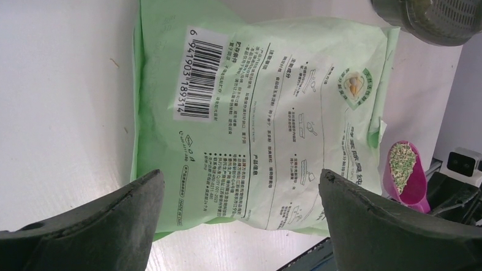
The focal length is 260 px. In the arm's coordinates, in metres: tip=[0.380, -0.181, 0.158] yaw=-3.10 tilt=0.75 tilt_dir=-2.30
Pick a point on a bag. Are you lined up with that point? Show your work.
Bag: at (259, 95)
Going straight down, the gripper lands at: (185, 134)
Error right in the image ≈ 0.068 m
Error up in the image ≈ 0.025 m
Image right, in the arm's axes = (cos(yaw), sin(yaw)) = (cos(-3.10), sin(-3.10)) = (-0.999, -0.042)
Image up, in the arm's axes = (-sin(yaw), cos(yaw)) = (0.042, -0.999)
Move = error right * image right + error up * image up = 0.068 * (-0.999, -0.042) + 0.025 * (0.042, -0.999) = (-0.067, -0.028) m
Goal = tip + move = (0.380, -0.181) + (-0.067, -0.028) = (0.313, -0.209) m
Length of the move = sqrt((-0.067)^2 + (-0.028)^2) = 0.073 m
Lined up (within 0.02 m)? 0.073 >= 0.02, so no
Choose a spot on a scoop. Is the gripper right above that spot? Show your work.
Scoop: at (411, 198)
Going straight down, the gripper lands at: (185, 134)
Error right in the image ≈ 0.321 m
Error up in the image ≈ -0.151 m
Image right, in the arm's axes = (cos(yaw), sin(yaw)) = (cos(-3.10), sin(-3.10)) = (-0.999, -0.042)
Image up, in the arm's axes = (-sin(yaw), cos(yaw)) = (0.042, -0.999)
Move = error right * image right + error up * image up = 0.321 * (-0.999, -0.042) + (-0.151) * (0.042, -0.999) = (-0.327, 0.137) m
Goal = tip + move = (0.380, -0.181) + (-0.327, 0.137) = (0.053, -0.044) m
Length of the move = sqrt((-0.327)^2 + 0.137^2) = 0.355 m
Lined up (within 0.02 m)? 0.355 >= 0.02, so no
